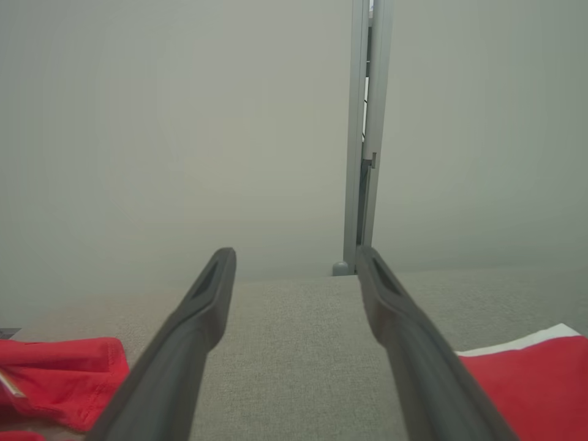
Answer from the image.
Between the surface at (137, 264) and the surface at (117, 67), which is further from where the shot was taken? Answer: the surface at (137, 264)
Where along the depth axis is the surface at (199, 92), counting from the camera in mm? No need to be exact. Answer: 600 mm
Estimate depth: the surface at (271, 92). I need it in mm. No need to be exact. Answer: 604 mm
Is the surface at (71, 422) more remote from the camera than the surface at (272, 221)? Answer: no
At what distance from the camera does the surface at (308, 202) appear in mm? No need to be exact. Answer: 687 mm
